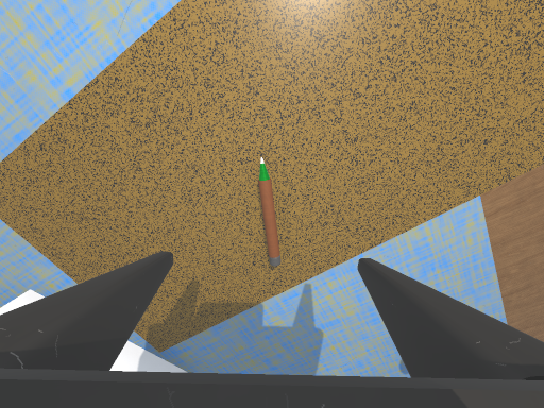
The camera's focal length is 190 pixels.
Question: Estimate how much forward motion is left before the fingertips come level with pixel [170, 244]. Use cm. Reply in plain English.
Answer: Approx. 7.1 cm.

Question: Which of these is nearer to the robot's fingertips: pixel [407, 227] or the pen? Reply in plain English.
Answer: That would be the pen.

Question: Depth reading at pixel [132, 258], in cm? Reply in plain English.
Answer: The camera is 17.8 cm from pixel [132, 258].

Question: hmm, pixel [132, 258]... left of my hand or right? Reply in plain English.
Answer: Left, judging by the image.

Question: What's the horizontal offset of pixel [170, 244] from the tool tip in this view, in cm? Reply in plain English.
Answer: Looks like 8.9 cm to the left.

